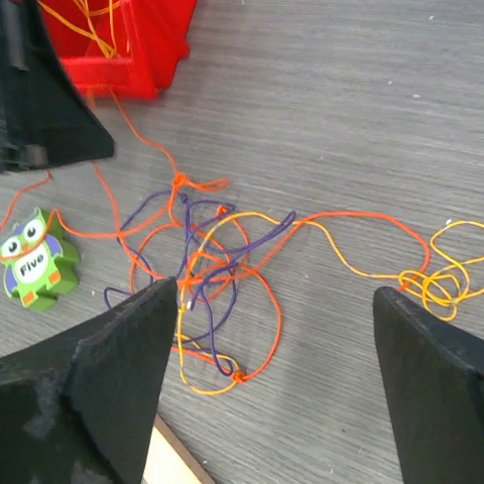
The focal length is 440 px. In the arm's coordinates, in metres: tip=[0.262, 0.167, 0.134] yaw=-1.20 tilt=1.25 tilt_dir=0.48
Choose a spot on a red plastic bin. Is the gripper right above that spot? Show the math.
Red plastic bin: pixel (132, 75)
Spot straight below the gripper: (339, 340)
Gap right in the picture ~ -0.135 m
Gap up in the picture ~ 0.190 m
Picture right, in the arm's axes = (cos(yaw), sin(yaw)) = (cos(-1.20), sin(-1.20)) = (0.362, -0.932)
Picture up, in the arm's axes = (-sin(yaw), cos(yaw)) = (0.932, 0.362)
Move = gap right * picture right + gap up * picture up = -0.135 * (0.362, -0.932) + 0.190 * (0.932, 0.362) = (0.128, 0.195) m
New position = tip + move = (0.262, 0.167) + (0.128, 0.195) = (0.390, 0.362) m
Length of the move = sqrt(0.128**2 + 0.195**2) = 0.233 m
Lined up (within 0.02 m)? 0.233 >= 0.02, so no
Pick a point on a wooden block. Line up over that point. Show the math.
Wooden block: pixel (173, 466)
Spot straight below the gripper: (339, 340)
Gap right in the picture ~ -0.097 m
Gap up in the picture ~ -0.070 m
Picture right, in the arm's axes = (cos(yaw), sin(yaw)) = (cos(-1.20), sin(-1.20)) = (0.362, -0.932)
Picture up, in the arm's axes = (-sin(yaw), cos(yaw)) = (0.932, 0.362)
Move = gap right * picture right + gap up * picture up = -0.097 * (0.362, -0.932) + (-0.070) * (0.932, 0.362) = (-0.100, 0.065) m
New position = tip + move = (0.262, 0.167) + (-0.100, 0.065) = (0.162, 0.232) m
Length of the move = sqrt((-0.100)**2 + 0.065**2) = 0.119 m
Lined up before moving (within 0.02 m)? 0.119 >= 0.02, so no
